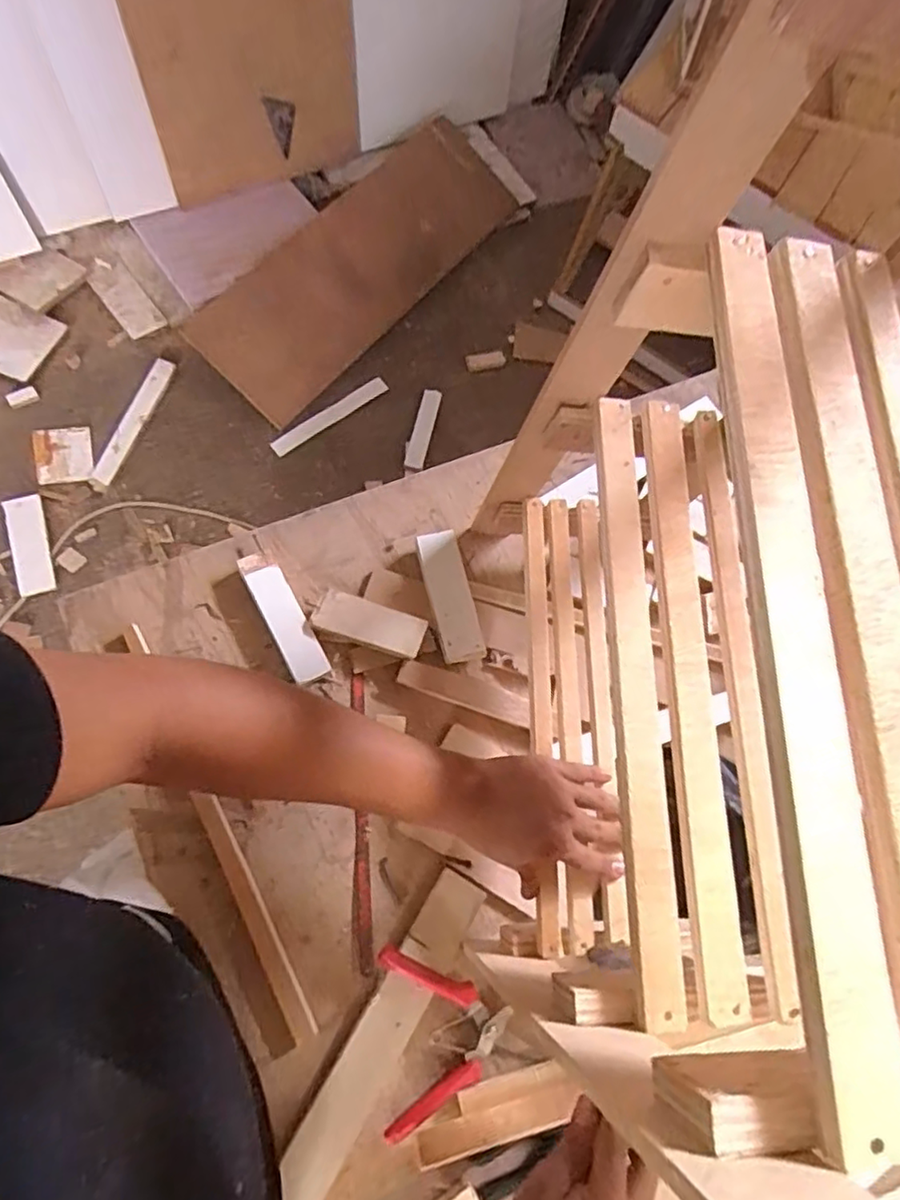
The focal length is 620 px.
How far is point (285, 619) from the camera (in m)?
0.66
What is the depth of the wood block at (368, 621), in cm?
67.2
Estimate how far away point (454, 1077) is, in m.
0.56
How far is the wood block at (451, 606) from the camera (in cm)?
69.3
